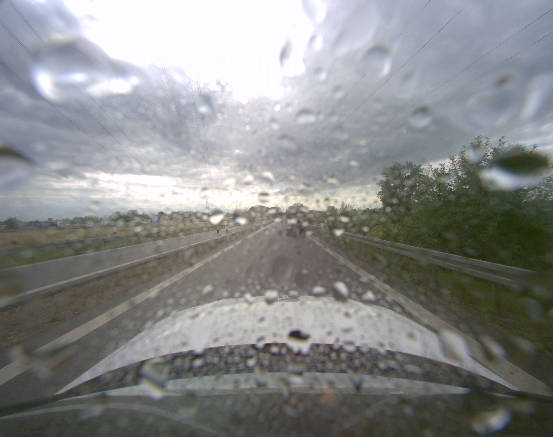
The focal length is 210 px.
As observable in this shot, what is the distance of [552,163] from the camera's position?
209 inches

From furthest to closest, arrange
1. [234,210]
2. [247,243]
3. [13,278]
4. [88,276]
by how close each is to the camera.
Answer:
[234,210]
[247,243]
[13,278]
[88,276]

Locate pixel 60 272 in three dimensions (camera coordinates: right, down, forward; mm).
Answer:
(-7296, 1818, 6881)

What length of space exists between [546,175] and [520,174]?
0.49m

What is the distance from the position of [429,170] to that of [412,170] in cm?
8209

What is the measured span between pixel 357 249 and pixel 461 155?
491cm

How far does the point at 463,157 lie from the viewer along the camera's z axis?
20.6 ft

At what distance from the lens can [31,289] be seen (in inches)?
192

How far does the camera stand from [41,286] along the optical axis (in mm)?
5204

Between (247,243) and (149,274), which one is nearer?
(149,274)

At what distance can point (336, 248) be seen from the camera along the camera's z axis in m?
10.4

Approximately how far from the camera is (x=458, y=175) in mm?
6080

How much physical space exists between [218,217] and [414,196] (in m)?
12.1

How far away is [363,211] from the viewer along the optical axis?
17.1m

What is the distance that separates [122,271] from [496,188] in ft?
38.4

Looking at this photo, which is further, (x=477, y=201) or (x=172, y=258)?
(x=172, y=258)

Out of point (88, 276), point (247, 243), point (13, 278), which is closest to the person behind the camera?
point (88, 276)

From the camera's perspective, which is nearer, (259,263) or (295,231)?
(259,263)

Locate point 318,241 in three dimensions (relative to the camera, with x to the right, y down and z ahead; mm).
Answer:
(2547, 1572, 13930)

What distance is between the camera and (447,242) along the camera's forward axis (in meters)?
6.62

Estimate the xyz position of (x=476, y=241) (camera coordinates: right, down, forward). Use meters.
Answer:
(5.97, 0.72, 6.29)

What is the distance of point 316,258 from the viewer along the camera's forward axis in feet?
25.4

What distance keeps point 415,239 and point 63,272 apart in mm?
13057
